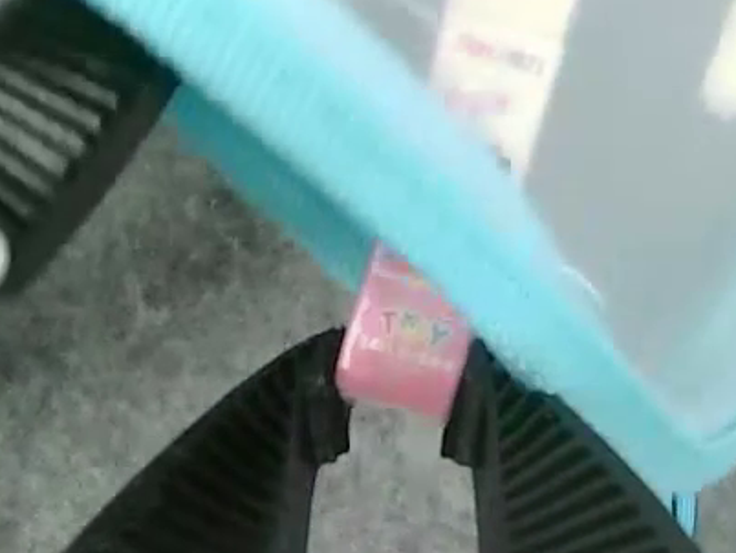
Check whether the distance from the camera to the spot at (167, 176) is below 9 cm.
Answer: nope
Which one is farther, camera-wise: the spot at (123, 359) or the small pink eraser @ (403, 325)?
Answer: the spot at (123, 359)
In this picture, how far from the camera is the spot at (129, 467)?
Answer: ~24.2 cm
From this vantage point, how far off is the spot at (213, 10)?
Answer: ~8.8 cm
